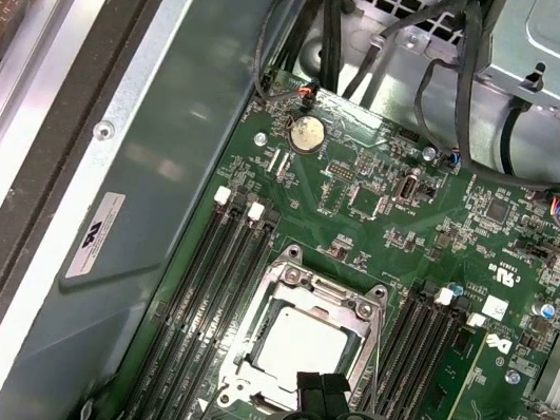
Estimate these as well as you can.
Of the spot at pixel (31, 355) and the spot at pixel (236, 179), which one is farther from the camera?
spot at pixel (236, 179)
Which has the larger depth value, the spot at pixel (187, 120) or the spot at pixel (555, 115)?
spot at pixel (555, 115)
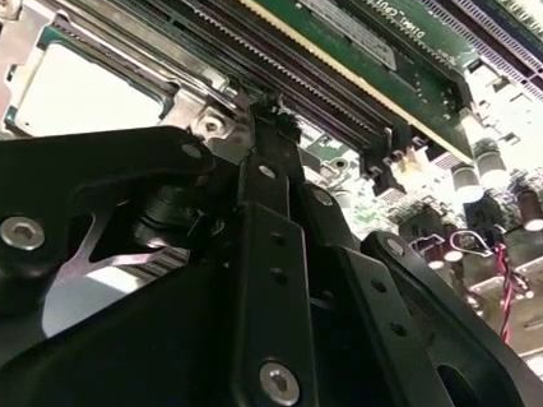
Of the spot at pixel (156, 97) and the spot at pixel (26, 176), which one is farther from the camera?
spot at pixel (156, 97)
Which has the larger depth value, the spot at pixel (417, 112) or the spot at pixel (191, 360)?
spot at pixel (417, 112)
